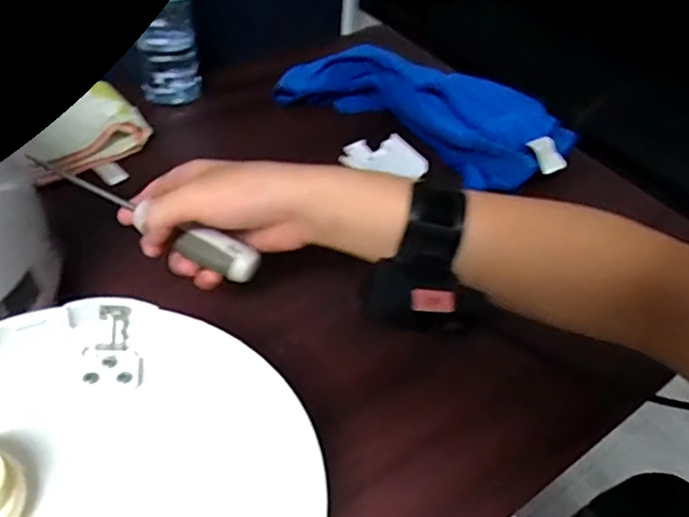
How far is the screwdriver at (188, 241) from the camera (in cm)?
37.3
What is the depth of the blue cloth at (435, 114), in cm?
61.5
